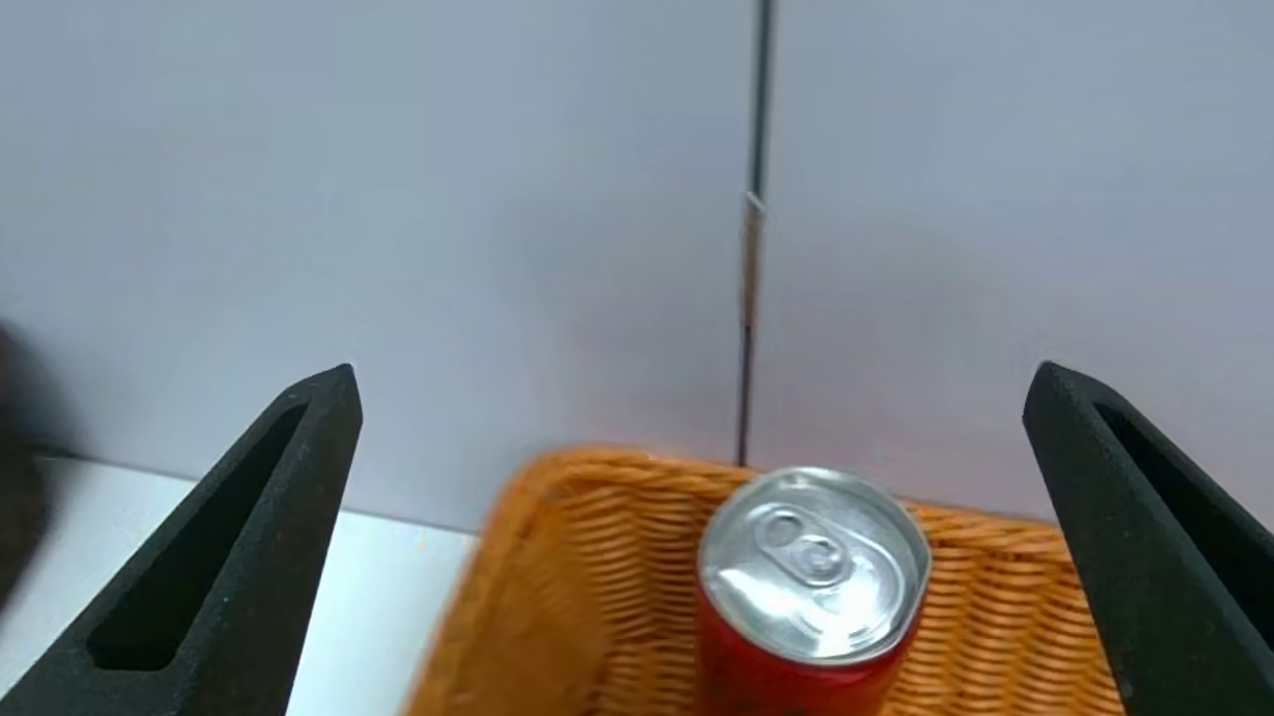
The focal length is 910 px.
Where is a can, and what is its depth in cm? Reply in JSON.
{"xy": [811, 554], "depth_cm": 23.2}
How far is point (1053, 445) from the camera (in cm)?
11.3
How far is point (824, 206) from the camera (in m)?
0.24
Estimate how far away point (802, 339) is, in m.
0.28
